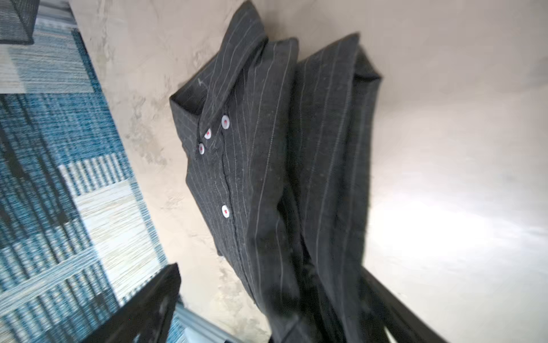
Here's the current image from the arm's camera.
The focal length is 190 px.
As pictured, are the gripper fingers to the right or the left of the collar at pixel column 197, row 103?
Answer: Right.
which way to slide the white button at pixel column 225, row 122 so it lines up with the gripper, left or right in the photo?
Answer: Right.
what vertical direction in the picture gets the gripper away from the white button at pixel column 225, row 122, down or up?
Answer: Down.
